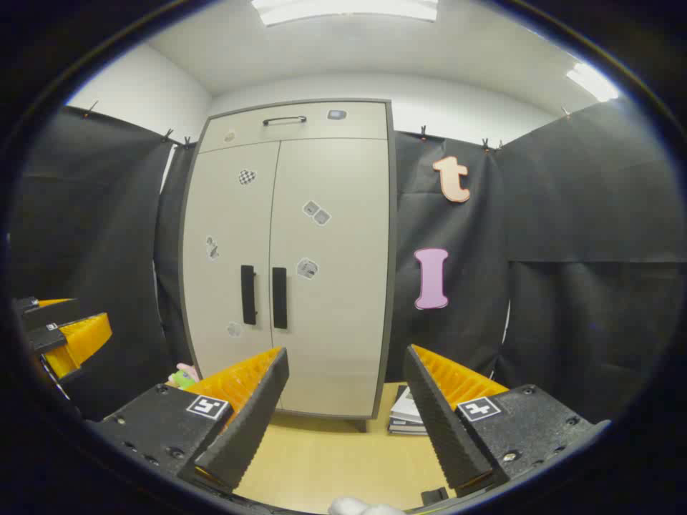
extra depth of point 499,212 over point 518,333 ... 0.131 metres
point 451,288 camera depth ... 0.990 metres
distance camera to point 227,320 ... 0.488 metres
